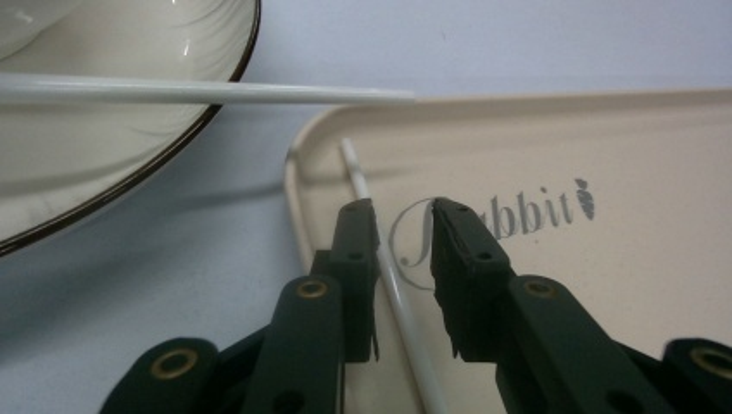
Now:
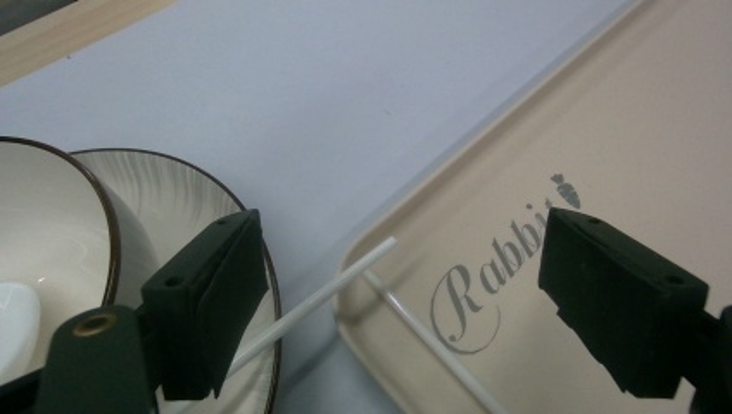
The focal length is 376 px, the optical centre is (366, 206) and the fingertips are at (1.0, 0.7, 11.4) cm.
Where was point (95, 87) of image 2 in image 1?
out of view
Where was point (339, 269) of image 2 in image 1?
[319, 117]
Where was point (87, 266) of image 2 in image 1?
out of view
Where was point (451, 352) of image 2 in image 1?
[396, 274]
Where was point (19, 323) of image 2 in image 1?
out of view
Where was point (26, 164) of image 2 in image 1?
out of view
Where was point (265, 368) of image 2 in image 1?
[163, 146]
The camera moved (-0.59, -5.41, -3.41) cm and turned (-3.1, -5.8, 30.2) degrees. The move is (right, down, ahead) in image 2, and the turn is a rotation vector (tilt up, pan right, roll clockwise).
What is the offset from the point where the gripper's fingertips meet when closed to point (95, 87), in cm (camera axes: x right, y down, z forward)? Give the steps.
Match in image 1: out of view, so can't triangulate
Depth ≈ 23.1 cm
Right of the camera ≈ -16.8 cm
Down from the camera ≈ -7.5 cm
From the fingertips = (right, down, depth) − fingertips = (-16.8, -7.5, 23.1) − (1.0, 0.7, 11.4) = (-17.8, -8.2, 11.7) cm
If I closed now, would that point be between the fingertips? no
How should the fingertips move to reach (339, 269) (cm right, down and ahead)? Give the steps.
Match in image 1: (319, 117)
Lens distortion: small
Corrected for the turn = (319, 117) rotated by (3.1, 5.8, -30.2) degrees = (312, 124)
Disparity in y = 124 − 269 = -145 px
Pixels from centre = 124 − 206 = -82 px
Depth = (focal length × move down − pixels from centre × move ahead) / disparity = (376 × (-5.41) − (-82) × (-3.41)) / (-145) = (-2034.16 − 279.62) / (-145) = -2313.78 / (-145) = 16.0 cm
Right of the camera = (x − centre x) × depth / focal length = (339 − 366) × 16.0 / 376 = -1.1 cm
Down from the camera = (y − centre y) × depth / focal length = (269 − 206) × 16.0 / 376 = 2.7 cm
From the fingertips = (right, down, depth) − fingertips = (-1.1, 2.7, 16.0) − (1.0, 0.7, 11.4) = (-2.1, 2.0, 4.6) cm
If I closed now, would that point be between the fingertips? no
